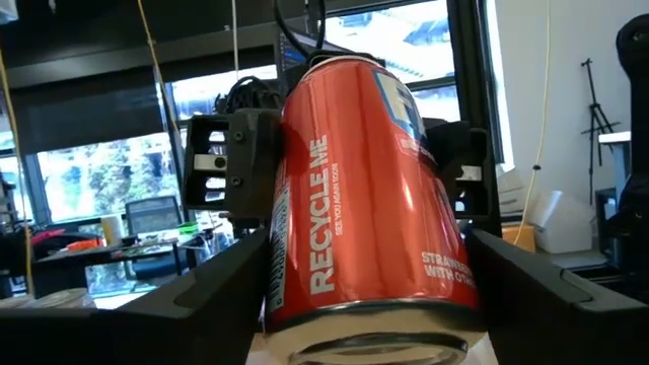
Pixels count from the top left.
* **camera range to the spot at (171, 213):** 307 centimeters
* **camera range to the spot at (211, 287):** 7 centimeters
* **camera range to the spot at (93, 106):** 309 centimeters
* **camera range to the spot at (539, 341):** 6 centimeters
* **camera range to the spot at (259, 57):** 307 centimeters
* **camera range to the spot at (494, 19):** 290 centimeters
